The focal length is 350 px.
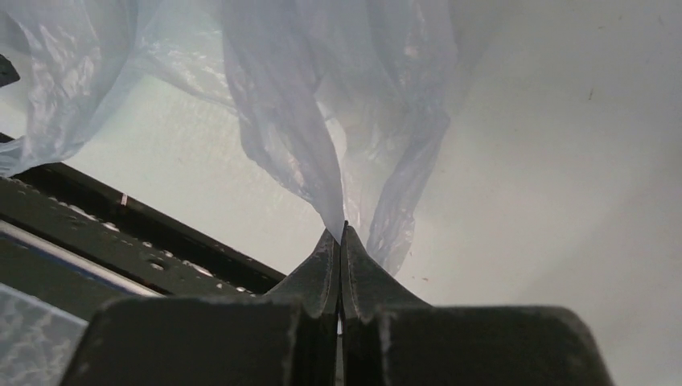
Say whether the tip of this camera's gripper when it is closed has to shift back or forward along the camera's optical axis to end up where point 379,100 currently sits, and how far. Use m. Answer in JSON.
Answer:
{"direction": "forward", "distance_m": 0.052}

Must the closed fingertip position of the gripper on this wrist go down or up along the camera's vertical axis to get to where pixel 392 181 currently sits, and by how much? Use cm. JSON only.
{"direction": "up", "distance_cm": 2.4}

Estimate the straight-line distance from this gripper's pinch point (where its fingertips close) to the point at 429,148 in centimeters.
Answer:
9.2

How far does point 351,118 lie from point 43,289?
31.5cm

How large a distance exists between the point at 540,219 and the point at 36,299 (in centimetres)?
42.2

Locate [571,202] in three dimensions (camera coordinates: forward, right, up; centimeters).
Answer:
(21.4, 14.2, -0.6)

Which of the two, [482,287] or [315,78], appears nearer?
[315,78]

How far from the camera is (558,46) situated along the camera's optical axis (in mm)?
179

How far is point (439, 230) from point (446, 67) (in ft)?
0.34

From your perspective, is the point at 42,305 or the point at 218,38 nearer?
the point at 218,38

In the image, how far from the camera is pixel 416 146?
0.21 m

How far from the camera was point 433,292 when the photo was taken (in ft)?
0.85

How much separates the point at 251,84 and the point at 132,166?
0.365 ft

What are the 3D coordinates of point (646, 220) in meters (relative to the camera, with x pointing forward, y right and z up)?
(0.214, 0.188, -0.017)

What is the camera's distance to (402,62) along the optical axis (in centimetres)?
19.1

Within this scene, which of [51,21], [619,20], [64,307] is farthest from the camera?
[64,307]

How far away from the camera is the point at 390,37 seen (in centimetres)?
18.6

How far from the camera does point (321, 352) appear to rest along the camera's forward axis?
51 mm

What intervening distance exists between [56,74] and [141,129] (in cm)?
5.7

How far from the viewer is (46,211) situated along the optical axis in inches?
10.60

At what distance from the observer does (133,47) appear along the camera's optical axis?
20.6 centimetres

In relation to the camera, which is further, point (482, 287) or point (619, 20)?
point (482, 287)

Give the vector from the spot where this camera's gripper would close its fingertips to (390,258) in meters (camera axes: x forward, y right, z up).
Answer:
(0.097, 0.035, -0.029)

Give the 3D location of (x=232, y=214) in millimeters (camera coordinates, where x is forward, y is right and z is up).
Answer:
(250, -81, -15)

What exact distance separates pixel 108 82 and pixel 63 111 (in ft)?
0.13

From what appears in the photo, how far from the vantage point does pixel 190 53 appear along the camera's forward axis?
203mm

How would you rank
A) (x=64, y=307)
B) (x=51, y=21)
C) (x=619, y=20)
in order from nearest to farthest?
(x=619, y=20) → (x=51, y=21) → (x=64, y=307)
